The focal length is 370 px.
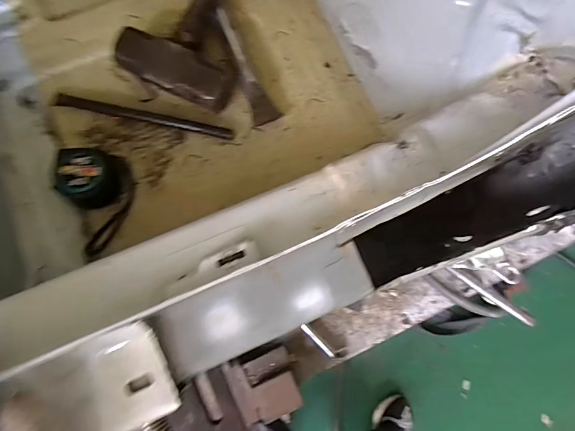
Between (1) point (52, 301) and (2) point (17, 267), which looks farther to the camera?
(2) point (17, 267)

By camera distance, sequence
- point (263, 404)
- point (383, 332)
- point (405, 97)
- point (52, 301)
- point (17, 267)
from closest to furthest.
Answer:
point (52, 301), point (17, 267), point (405, 97), point (263, 404), point (383, 332)

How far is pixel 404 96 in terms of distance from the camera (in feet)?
1.463

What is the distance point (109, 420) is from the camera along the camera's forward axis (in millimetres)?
280

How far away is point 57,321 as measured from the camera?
0.317 m

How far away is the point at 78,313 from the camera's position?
32.1 cm

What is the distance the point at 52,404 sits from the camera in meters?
0.262

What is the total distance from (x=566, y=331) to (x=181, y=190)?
4.607ft

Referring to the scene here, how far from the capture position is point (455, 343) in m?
1.217

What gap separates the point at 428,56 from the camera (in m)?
0.444

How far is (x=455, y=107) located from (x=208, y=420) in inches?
18.44

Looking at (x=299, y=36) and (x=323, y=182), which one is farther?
(x=299, y=36)

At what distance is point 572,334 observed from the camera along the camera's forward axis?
1.240 metres

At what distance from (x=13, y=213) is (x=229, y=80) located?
10.88 inches

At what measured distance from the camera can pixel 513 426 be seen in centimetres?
121.0

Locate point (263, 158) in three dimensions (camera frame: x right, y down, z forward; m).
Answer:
(-0.028, -0.067, 0.435)

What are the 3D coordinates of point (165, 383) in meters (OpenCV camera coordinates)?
(-0.094, 0.130, 0.284)

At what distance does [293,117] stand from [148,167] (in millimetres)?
184

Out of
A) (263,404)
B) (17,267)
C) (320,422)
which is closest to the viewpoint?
(17,267)

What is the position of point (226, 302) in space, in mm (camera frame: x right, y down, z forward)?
(-50, 71, 300)

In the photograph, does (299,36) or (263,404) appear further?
(263,404)

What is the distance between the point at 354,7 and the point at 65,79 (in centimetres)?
37.3

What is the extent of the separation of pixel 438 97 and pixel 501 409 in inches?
48.27
